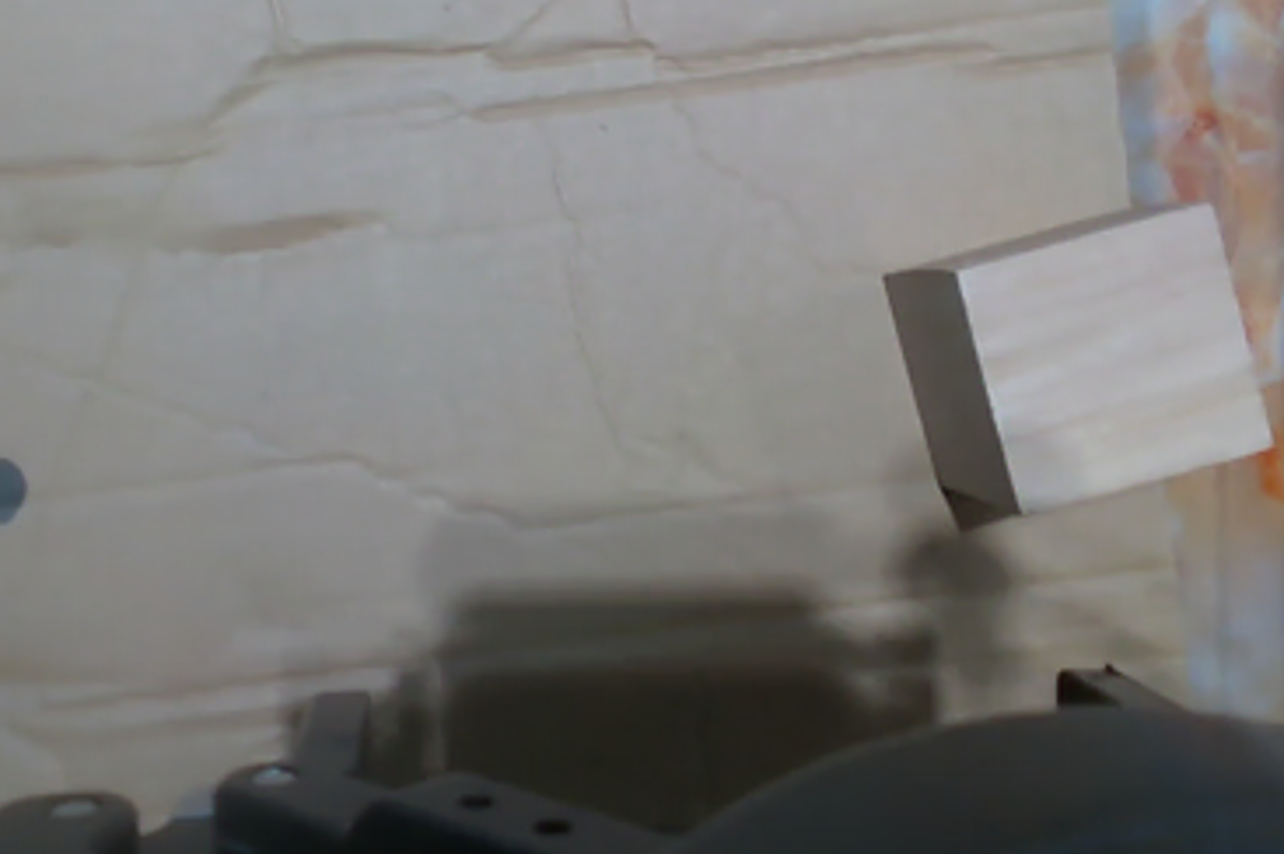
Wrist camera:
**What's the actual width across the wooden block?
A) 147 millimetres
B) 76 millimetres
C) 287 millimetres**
B

